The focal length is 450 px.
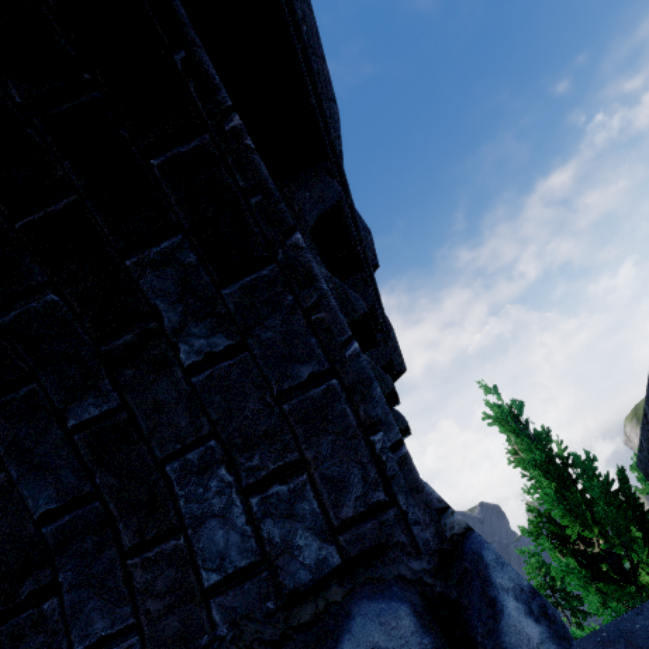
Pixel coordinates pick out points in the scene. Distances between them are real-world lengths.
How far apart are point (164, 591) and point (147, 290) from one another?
73cm

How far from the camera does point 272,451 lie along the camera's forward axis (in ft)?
3.79

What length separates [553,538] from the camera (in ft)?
23.8

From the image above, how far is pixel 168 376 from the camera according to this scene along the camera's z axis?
1.19 m

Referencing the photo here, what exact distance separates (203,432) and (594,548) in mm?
7950

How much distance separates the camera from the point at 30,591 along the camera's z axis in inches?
45.9

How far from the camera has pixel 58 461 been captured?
119cm

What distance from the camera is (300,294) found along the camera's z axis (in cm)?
118

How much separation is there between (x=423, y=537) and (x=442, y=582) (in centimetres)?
10

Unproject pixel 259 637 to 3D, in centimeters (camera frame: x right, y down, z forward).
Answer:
(-14, 71, 102)

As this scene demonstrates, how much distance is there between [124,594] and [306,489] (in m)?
0.50

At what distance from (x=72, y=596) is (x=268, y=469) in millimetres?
563

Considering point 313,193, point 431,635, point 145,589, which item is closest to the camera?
point 431,635

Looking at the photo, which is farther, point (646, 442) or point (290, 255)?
point (646, 442)

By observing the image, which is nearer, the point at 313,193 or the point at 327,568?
the point at 327,568

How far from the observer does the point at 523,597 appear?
96 centimetres

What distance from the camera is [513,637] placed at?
91 centimetres

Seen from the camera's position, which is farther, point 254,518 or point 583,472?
point 583,472

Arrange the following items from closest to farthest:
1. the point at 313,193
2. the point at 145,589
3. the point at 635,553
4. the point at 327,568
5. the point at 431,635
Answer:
the point at 431,635, the point at 327,568, the point at 145,589, the point at 313,193, the point at 635,553

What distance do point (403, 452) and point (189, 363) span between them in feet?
1.93

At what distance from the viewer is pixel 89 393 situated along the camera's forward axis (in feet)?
3.92

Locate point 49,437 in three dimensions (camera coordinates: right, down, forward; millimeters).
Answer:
(-692, 288, 1196)

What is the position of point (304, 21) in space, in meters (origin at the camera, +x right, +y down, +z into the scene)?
(-0.11, -1.93, 2.95)
